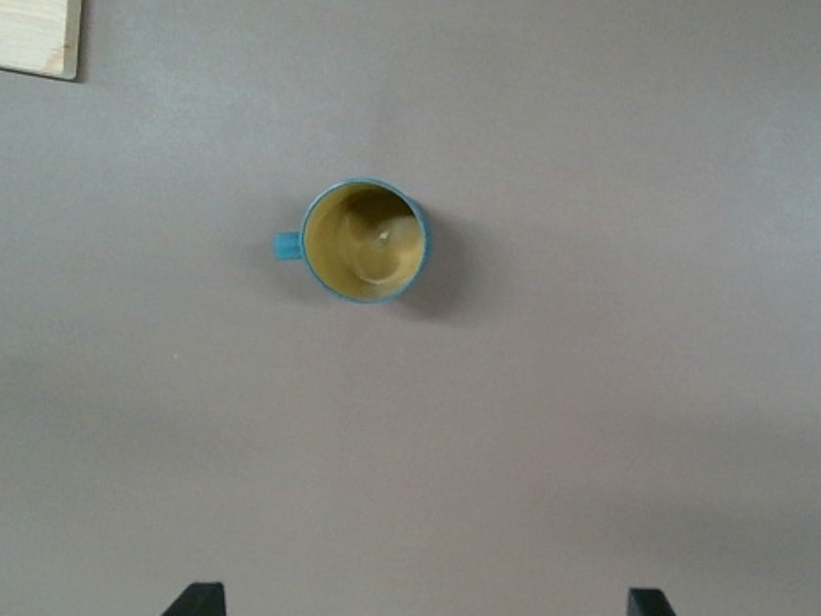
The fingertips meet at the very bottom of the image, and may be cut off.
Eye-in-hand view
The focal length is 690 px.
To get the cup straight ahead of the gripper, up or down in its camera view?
up
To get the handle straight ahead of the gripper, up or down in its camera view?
up
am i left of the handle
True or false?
false
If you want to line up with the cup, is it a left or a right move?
left
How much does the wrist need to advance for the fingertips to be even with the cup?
15.4 in
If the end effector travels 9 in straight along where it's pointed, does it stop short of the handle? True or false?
true
